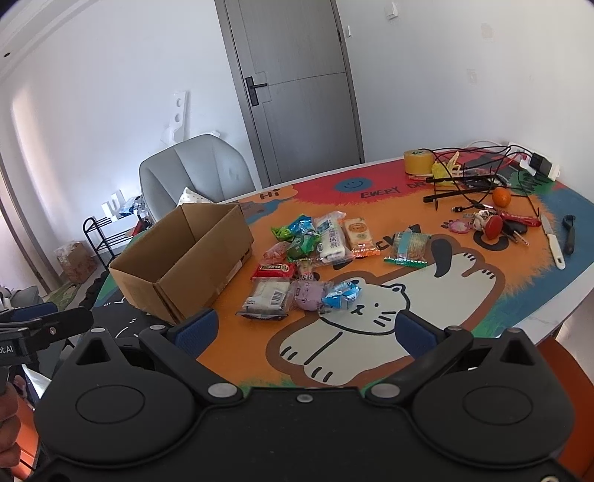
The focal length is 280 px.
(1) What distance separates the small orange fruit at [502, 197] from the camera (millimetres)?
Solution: 451 mm, roughly.
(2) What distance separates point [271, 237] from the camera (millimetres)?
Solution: 544 mm, roughly.
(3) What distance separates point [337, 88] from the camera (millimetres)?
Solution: 1916 mm, roughly.
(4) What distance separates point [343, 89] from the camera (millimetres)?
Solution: 1931 mm, roughly.
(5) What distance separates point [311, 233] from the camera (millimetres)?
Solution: 460 mm, roughly.
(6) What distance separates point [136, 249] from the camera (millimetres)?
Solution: 422 mm, roughly.
